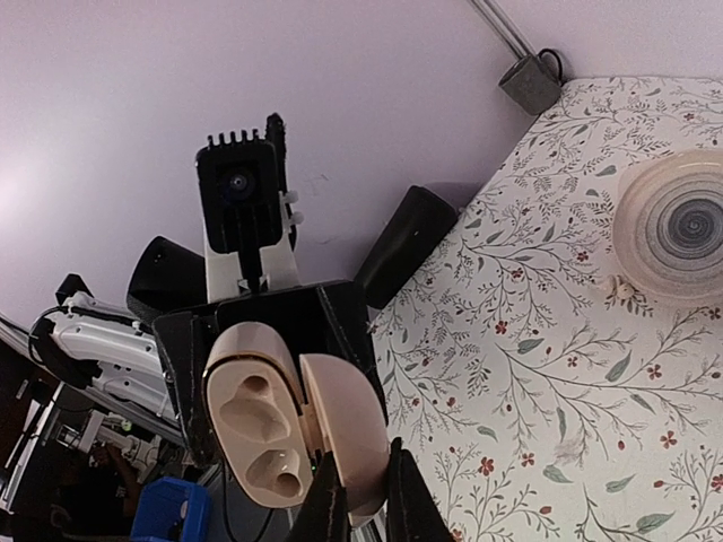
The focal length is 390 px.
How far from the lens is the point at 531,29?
0.56 m

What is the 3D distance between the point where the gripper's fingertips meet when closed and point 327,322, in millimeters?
89

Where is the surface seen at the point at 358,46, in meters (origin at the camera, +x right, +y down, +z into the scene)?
(-0.007, -0.364, 0.562)

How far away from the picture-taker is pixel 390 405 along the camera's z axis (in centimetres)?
49.5

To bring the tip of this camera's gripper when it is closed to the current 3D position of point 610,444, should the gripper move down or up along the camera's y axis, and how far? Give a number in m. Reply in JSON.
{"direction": "down", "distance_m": 0.095}

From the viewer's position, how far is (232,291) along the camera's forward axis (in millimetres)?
192

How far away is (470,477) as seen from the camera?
34.0cm

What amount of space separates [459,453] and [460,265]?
27.7 centimetres

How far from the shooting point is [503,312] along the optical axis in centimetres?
44.2

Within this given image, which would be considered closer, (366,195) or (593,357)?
(593,357)

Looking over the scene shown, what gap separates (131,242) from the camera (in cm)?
56.9

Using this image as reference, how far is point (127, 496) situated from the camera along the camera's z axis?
52.03 inches

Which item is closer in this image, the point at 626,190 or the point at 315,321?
the point at 315,321

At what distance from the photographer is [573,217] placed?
1.416ft

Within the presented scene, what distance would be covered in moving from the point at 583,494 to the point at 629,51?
0.59 m

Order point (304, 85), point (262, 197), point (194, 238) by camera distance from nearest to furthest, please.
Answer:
point (262, 197) < point (304, 85) < point (194, 238)

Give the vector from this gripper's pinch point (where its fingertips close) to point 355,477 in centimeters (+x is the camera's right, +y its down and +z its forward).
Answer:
(-0.3, -0.7, -1.8)

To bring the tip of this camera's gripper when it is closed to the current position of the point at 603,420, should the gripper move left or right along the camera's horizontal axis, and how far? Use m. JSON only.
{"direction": "right", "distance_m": 0.208}

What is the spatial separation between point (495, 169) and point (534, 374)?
0.46 m

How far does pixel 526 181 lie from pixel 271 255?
47.6cm

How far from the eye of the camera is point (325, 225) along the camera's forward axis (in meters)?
0.66

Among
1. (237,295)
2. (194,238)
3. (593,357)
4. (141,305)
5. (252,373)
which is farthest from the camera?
(194,238)

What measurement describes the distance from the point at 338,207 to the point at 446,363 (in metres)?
0.32

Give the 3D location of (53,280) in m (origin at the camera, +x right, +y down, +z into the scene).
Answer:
(-0.561, 0.021, 0.543)

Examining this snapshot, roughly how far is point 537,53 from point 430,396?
0.63 m

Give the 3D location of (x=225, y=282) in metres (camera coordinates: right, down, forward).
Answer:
(-0.071, 0.007, 0.192)

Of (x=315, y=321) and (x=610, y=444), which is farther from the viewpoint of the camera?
(x=610, y=444)
